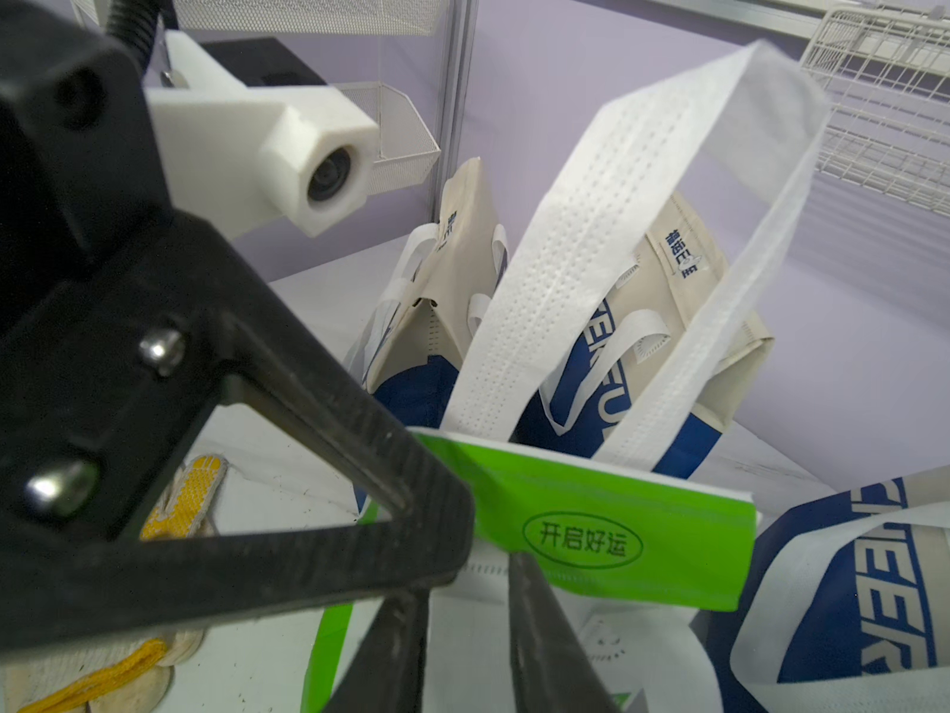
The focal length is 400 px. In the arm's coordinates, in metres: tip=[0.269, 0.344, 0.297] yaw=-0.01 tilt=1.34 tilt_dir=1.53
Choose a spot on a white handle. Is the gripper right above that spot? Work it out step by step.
White handle: at (802, 575)
Spot straight below the gripper: (467, 576)
Offset right in the image ≈ 0.236 m
Offset up in the image ≈ 0.070 m
Image right, in the arm's axes = (cos(yaw), sin(yaw)) = (cos(-0.01), sin(-0.01)) = (1.000, -0.010)
Image up, in the arm's axes = (-sin(yaw), cos(yaw)) = (0.010, 1.000)
Move = offset right × image right + offset up × image up = 0.236 × (1.000, -0.010) + 0.070 × (0.010, 1.000) = (0.237, 0.068) m
Target = tip + move = (0.269, 0.344) + (0.237, 0.068) = (0.506, 0.412) m
Distance to move = √(0.237² + 0.068²) = 0.247 m
Lined up (within 0.02 m)? 0.247 ≥ 0.02, so no
